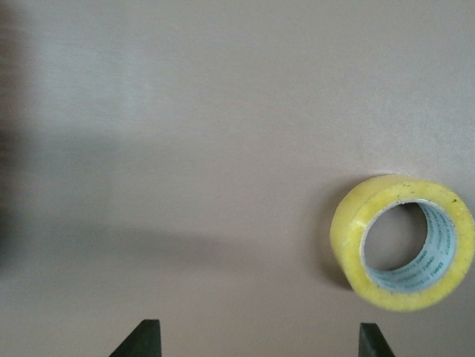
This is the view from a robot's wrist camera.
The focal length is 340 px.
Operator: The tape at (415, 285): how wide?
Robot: 12.0 cm wide.
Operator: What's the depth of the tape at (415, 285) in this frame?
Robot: 29.0 cm.
